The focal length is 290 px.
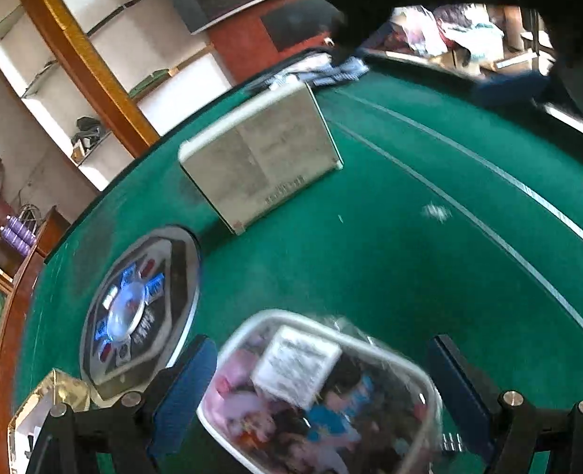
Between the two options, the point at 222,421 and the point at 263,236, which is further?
the point at 263,236

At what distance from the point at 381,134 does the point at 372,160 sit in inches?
1.45

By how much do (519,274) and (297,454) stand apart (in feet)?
0.46

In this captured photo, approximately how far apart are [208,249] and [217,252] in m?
0.01

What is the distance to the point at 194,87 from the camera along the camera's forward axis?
4.308 ft

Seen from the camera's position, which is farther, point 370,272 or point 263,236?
point 263,236

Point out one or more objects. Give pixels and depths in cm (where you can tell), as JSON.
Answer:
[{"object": "white box", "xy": [259, 155], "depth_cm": 19.3}, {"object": "clear plastic container", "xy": [318, 417]}, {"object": "green felt table", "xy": [371, 247], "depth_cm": 16.2}]

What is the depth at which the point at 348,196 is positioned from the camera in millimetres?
196

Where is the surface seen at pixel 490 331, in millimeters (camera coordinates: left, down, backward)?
(-89, 42, -103)

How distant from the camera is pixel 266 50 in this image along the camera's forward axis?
52.32 inches

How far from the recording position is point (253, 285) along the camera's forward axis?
18.4cm

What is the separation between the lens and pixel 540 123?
15.8cm

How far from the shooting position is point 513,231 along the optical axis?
4.91 inches

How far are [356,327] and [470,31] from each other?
191.6 centimetres

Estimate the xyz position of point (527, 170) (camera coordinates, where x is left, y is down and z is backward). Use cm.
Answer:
(-15.4, -4.8, -14.2)

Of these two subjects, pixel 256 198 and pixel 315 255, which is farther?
pixel 256 198

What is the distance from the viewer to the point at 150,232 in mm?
300

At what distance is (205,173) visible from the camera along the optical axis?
18.6 centimetres
